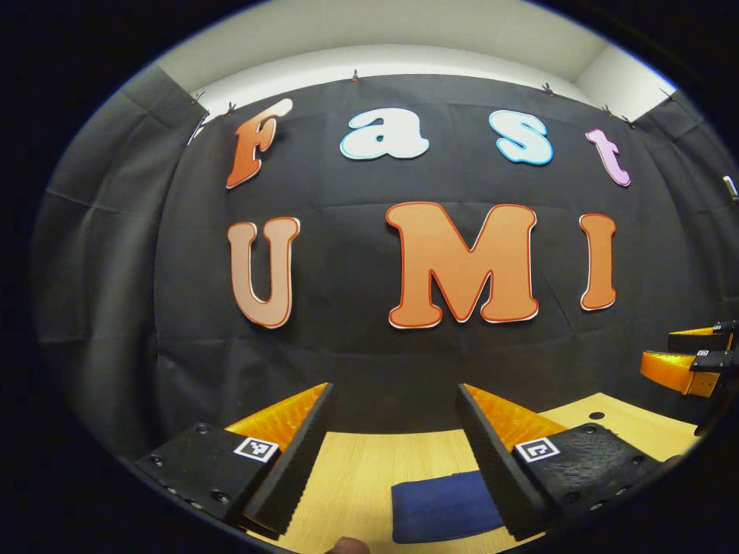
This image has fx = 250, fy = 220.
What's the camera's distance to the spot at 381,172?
Looks like 52.1 centimetres.
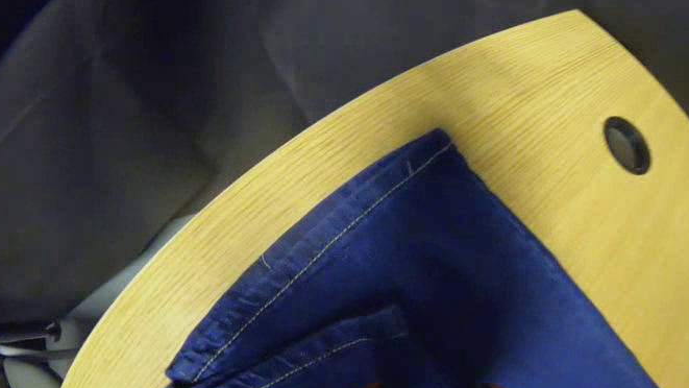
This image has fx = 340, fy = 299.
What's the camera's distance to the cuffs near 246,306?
Looks like 14.8 centimetres.
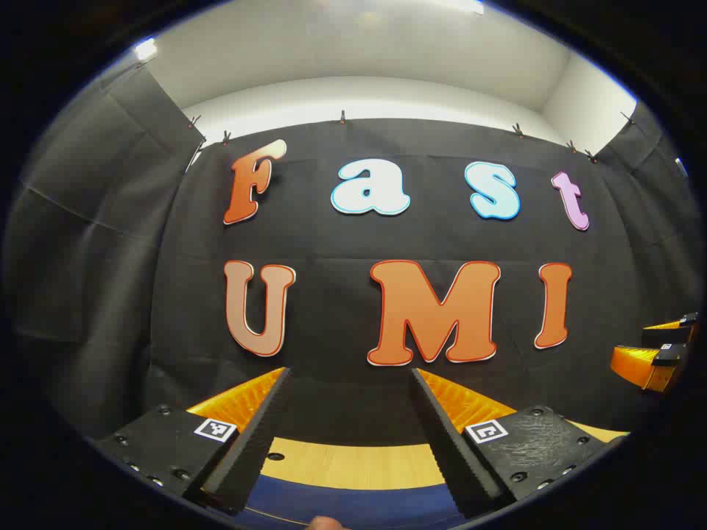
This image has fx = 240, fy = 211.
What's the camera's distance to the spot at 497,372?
Looks like 48.8 centimetres.
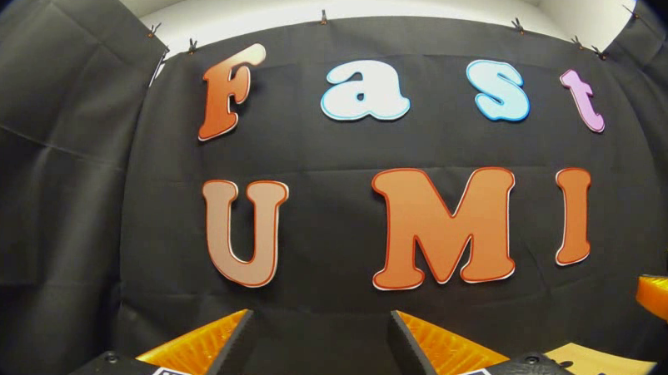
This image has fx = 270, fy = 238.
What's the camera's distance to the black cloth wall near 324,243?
Looks like 61.6 centimetres.
